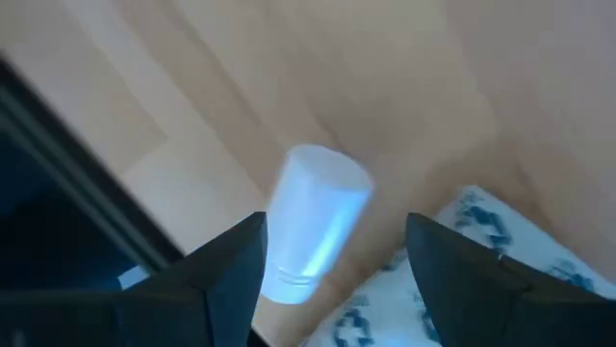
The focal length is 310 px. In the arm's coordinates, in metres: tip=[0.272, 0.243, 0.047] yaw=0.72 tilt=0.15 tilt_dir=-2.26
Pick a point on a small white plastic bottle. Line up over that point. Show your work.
Small white plastic bottle: pixel (313, 222)
Going straight down, the gripper lands at: (340, 202)
Error right in the picture ~ -0.010 m
Error up in the picture ~ -0.008 m
Picture right, in the arm's axes = (cos(yaw), sin(yaw)) = (cos(0.72), sin(0.72)) = (0.752, 0.659)
Picture up, in the arm's axes = (-sin(yaw), cos(yaw)) = (-0.659, 0.752)
Move = error right * picture right + error up * picture up = -0.010 * (0.752, 0.659) + (-0.008) * (-0.659, 0.752) = (-0.002, -0.013) m
Goal = tip + move = (0.272, 0.243) + (-0.002, -0.013) = (0.270, 0.230) m
Distance to move = sqrt((-0.002)**2 + (-0.013)**2) = 0.013 m
Lined up before the move (within 0.02 m)? 0.013 < 0.02, so yes
